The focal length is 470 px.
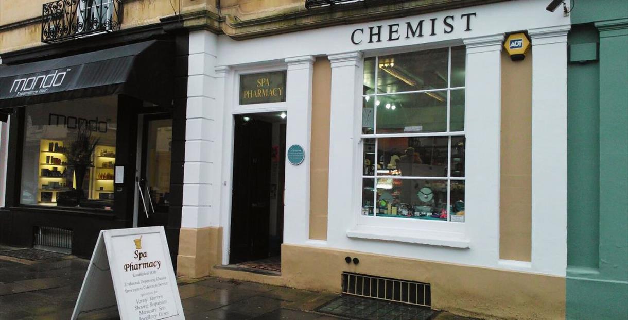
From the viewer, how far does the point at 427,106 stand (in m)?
6.61

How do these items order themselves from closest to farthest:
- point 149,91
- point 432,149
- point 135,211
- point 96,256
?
point 96,256, point 432,149, point 149,91, point 135,211

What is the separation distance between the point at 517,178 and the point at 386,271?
2.13 m

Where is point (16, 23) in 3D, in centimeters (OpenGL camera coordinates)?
(-689, 315, -1080)

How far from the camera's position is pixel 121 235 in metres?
5.12

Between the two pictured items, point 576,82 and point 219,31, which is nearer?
point 576,82

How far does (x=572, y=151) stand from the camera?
559 centimetres

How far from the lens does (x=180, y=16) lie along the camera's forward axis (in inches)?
320

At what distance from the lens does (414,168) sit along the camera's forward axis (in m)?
6.66

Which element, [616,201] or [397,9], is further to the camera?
[397,9]

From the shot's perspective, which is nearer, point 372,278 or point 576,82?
point 576,82

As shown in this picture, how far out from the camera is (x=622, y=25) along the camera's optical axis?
5367 millimetres

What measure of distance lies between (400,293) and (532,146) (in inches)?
102

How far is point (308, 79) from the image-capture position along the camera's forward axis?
24.2 feet

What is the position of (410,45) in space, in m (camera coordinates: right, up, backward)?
(1.36, 1.63, -6.61)

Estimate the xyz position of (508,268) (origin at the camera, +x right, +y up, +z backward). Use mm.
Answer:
(2384, -1326, -5727)

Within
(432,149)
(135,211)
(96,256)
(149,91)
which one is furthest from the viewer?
(135,211)

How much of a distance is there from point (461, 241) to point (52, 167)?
9737mm

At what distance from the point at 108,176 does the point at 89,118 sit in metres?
1.62

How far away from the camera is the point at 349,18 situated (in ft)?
22.9

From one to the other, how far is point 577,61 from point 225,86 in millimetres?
5372

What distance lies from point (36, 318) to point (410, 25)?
6.14 m

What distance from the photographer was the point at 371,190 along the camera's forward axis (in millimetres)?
7004
